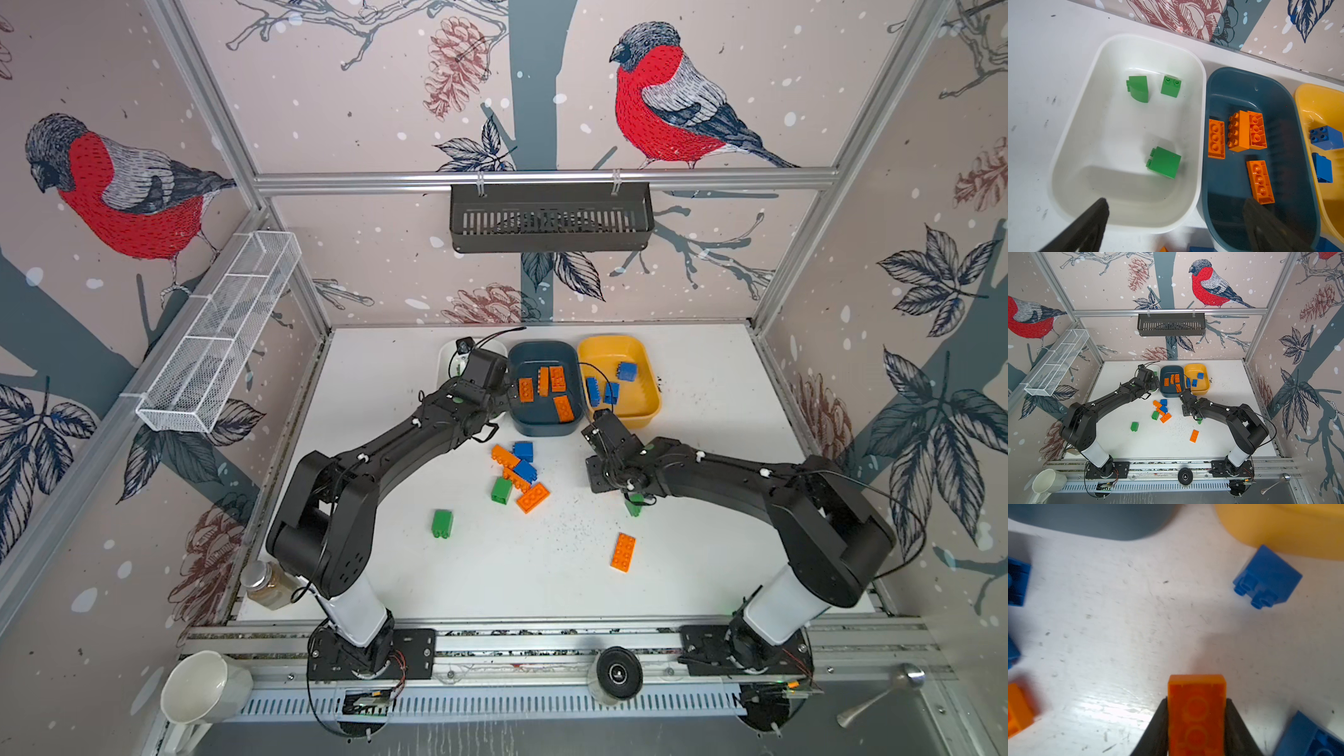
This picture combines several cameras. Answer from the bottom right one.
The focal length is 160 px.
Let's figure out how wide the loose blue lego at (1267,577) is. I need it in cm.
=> 3.2
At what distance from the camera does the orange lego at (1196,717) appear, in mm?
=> 78
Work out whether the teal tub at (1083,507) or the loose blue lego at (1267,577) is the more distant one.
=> loose blue lego
